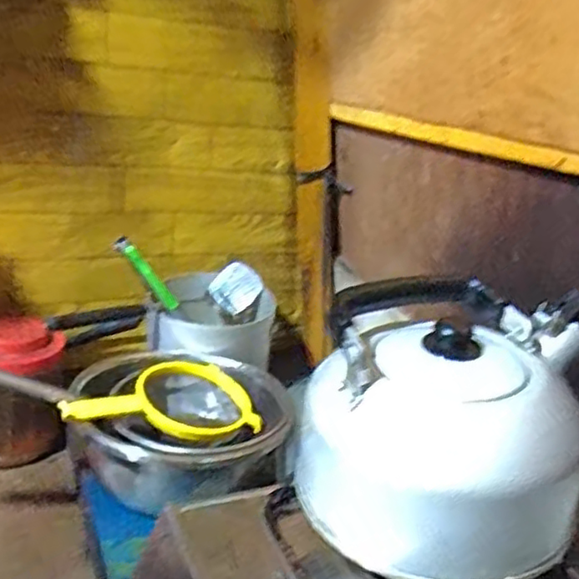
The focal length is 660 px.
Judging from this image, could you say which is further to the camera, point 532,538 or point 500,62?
point 500,62

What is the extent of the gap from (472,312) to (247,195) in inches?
22.21

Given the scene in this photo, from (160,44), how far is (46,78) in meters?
0.162

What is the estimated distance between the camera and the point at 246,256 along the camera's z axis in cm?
107.7

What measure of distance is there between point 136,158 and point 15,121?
0.164 metres

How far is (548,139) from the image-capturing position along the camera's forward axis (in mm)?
616

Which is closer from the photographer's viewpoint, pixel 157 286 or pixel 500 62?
pixel 500 62

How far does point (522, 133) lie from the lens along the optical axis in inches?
25.34

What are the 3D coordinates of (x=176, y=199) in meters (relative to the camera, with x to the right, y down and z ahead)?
(-0.172, -0.138, 1.010)

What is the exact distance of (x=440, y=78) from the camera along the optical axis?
28.68 inches

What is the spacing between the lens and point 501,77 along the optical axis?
64.5 centimetres

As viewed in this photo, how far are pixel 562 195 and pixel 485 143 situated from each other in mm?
110

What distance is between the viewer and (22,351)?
85.8 cm

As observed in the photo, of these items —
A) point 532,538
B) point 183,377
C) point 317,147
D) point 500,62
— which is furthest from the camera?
point 317,147

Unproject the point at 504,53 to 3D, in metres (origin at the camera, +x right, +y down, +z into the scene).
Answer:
(0.209, -0.229, 0.636)

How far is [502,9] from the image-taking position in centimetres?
62.4

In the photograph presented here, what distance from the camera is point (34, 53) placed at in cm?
86.3

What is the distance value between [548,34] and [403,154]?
29.1 cm

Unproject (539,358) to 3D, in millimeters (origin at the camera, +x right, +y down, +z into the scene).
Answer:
(199, 55, 519)

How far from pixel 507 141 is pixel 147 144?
51.9cm

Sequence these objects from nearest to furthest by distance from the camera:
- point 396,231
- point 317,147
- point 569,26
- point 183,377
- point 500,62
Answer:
point 569,26, point 500,62, point 183,377, point 396,231, point 317,147

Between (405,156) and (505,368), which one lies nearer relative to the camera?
(505,368)

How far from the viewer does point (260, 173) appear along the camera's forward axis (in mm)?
1033
